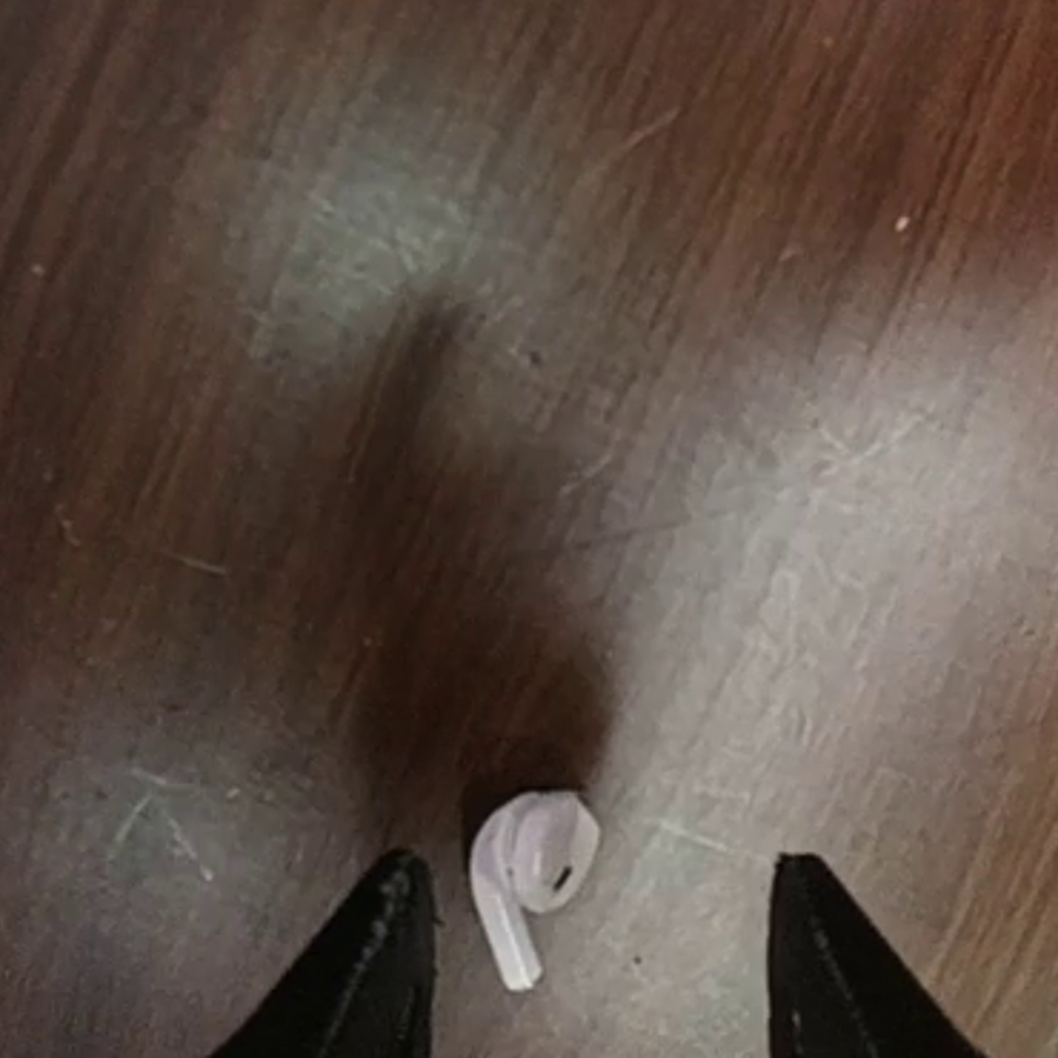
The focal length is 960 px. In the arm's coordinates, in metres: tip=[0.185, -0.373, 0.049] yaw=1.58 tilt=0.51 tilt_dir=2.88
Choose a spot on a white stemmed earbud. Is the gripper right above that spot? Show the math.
White stemmed earbud: at (539, 844)
Spot straight below the gripper: (567, 803)
Offset right in the picture ≈ -0.004 m
Offset up in the picture ≈ -0.004 m
Picture right, in the arm's axes = (cos(yaw), sin(yaw)) = (cos(1.58), sin(1.58)) = (-0.009, 1.000)
Picture up, in the arm's axes = (-sin(yaw), cos(yaw)) = (-1.000, -0.009)
Move = offset right × picture right + offset up × picture up = -0.004 × (-0.009, 1.000) + (-0.004) × (-1.000, -0.009) = (0.004, -0.004) m
Goal = tip + move = (0.185, -0.373) + (0.004, -0.004) = (0.189, -0.377) m
Length of the move = √(0.004² + (-0.004)²) = 0.006 m
Lined up (within 0.02 m)? 0.006 < 0.02, so yes
